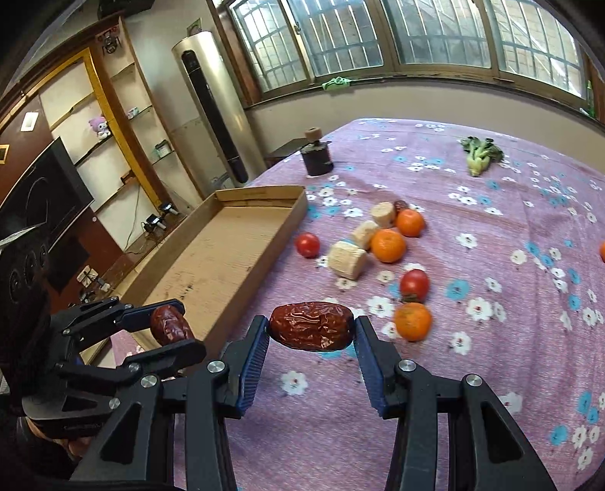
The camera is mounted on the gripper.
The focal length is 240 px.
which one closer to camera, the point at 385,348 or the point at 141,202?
The point at 385,348.
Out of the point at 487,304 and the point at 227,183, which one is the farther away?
The point at 227,183.
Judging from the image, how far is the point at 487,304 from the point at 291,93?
About 1.85 m.
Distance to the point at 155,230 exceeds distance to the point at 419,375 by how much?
About 1.61 m.
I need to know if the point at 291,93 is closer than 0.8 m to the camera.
No.
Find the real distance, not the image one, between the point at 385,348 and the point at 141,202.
About 2.27 m.
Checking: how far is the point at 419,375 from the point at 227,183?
About 2.43 m.
